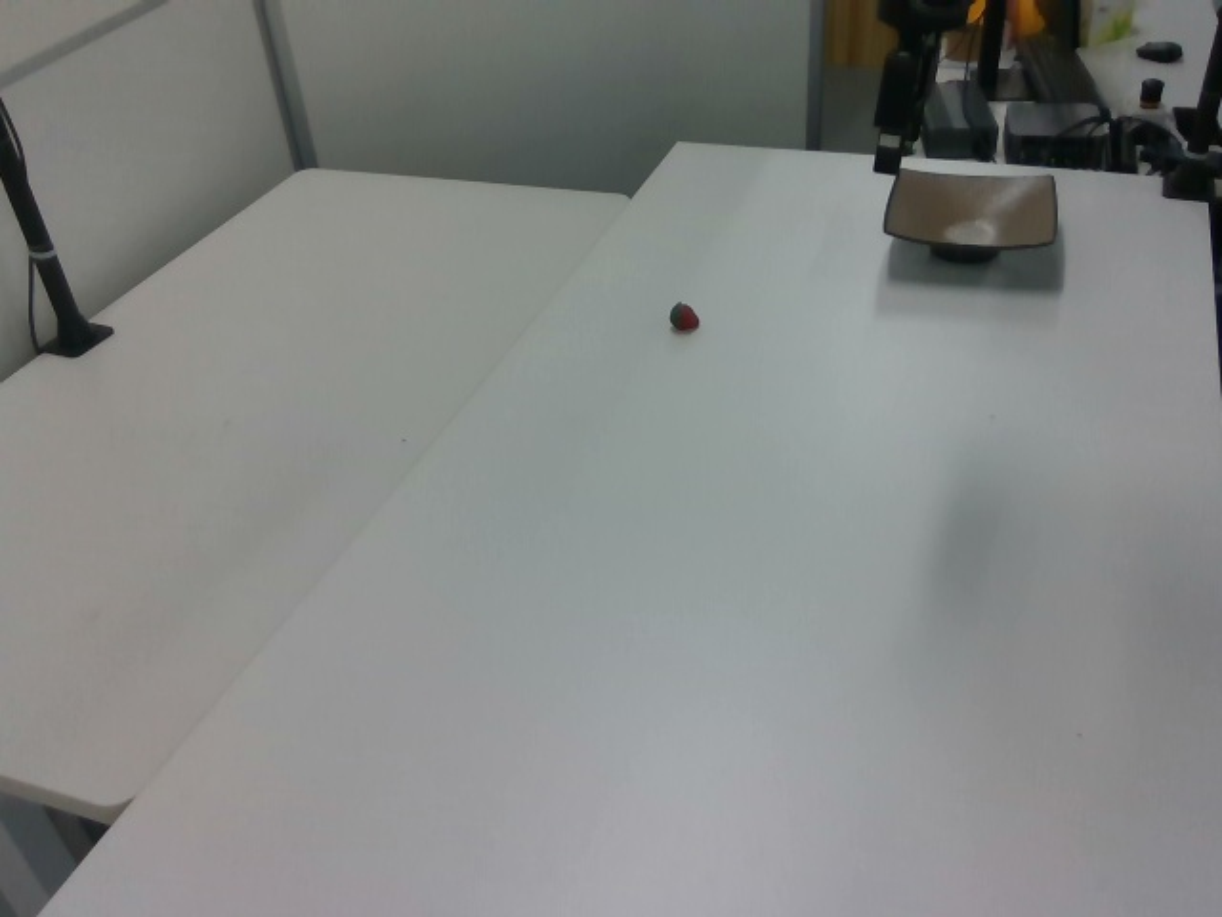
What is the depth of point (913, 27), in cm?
93.7
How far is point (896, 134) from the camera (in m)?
0.967
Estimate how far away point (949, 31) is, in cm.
94.1
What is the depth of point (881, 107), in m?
0.946
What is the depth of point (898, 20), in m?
0.941
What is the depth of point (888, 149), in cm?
97.8
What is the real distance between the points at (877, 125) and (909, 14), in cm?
8.8
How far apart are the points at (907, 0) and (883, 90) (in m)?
0.071
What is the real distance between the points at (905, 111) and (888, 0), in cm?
9.1
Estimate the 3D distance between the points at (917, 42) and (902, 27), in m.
0.017
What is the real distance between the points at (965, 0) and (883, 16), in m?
0.064
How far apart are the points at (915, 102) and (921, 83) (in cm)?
1.7
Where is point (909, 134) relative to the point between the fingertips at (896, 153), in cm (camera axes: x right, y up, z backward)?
1.9, 2.5, -3.0
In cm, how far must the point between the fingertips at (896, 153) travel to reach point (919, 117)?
4.9
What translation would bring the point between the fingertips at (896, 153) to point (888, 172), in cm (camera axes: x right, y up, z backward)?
-1.6, -2.6, 3.9
